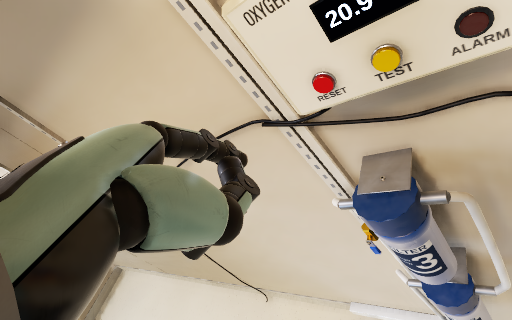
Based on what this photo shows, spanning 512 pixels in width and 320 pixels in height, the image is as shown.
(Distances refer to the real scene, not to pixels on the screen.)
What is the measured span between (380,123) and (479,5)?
0.955ft

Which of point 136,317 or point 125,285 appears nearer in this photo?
point 136,317

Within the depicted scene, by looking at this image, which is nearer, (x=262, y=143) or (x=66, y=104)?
(x=262, y=143)

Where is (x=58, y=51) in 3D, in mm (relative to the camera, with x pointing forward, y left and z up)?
(696, 467, 256)

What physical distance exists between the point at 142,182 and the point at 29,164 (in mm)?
25

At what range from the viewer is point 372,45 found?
341 mm

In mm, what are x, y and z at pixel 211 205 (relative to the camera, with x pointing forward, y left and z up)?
(91, 14, -14)

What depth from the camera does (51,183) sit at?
6.2 cm

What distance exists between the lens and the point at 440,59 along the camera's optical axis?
0.329 meters

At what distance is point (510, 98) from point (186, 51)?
545 millimetres

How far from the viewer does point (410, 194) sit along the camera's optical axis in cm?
52.3

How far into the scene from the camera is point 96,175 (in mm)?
70

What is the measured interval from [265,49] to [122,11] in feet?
1.070

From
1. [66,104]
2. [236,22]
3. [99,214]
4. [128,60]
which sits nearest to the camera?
[99,214]

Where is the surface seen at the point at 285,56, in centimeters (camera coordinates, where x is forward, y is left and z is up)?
(39.0, -3.9, 13.7)

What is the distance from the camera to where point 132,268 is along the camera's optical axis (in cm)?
334.0

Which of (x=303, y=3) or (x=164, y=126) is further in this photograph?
(x=303, y=3)

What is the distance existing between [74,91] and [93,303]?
3.456 metres

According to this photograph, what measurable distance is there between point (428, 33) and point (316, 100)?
0.524 feet

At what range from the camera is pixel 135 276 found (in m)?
3.385

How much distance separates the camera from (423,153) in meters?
0.583

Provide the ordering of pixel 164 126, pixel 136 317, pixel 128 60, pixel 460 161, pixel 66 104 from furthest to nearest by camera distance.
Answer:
pixel 136 317, pixel 66 104, pixel 128 60, pixel 460 161, pixel 164 126

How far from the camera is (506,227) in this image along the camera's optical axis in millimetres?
681
